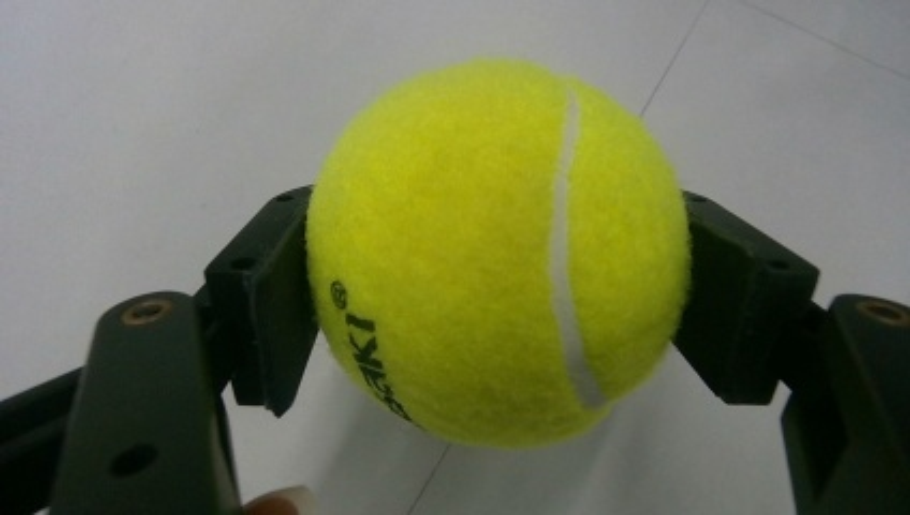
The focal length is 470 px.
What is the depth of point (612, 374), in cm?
6.0
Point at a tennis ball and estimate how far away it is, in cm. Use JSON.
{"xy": [496, 230], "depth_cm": 5.0}
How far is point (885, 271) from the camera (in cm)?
13.7
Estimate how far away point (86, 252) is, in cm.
13.7
